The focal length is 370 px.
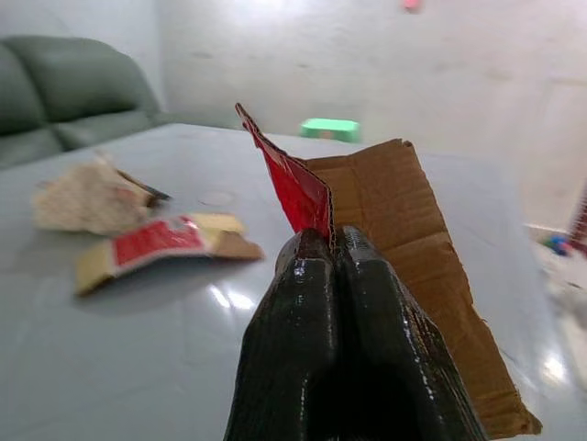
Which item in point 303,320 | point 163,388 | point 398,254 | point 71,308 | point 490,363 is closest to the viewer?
point 303,320

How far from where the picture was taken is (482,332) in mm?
115

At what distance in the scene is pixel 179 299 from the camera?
1.014 ft

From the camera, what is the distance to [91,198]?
0.39 m

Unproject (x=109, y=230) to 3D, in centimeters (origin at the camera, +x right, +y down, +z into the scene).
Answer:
(-18.8, 1.5, 38.5)

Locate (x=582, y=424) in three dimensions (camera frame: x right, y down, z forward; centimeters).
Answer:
(17.0, 12.2, 21.8)

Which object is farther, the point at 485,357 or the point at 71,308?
the point at 71,308

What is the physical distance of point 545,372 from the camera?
25.1 centimetres

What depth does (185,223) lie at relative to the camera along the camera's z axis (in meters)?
0.38

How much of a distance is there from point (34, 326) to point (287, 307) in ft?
0.96

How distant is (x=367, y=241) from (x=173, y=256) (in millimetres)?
310

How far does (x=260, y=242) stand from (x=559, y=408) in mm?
276

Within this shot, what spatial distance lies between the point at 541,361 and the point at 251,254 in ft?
0.81

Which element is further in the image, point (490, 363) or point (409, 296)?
point (490, 363)

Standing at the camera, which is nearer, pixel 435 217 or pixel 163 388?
pixel 435 217

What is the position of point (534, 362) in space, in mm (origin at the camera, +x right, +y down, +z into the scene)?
(170, 102, 259)

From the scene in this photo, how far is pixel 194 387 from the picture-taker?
22.9cm

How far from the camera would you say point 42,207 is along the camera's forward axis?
0.38 metres

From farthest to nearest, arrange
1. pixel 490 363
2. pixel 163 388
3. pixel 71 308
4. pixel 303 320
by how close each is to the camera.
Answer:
pixel 71 308, pixel 163 388, pixel 490 363, pixel 303 320

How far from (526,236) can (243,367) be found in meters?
0.46

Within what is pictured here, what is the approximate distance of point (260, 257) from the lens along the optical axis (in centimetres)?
36.6

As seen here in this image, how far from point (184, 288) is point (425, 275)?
9.45 inches

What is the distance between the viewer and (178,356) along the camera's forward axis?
251 millimetres
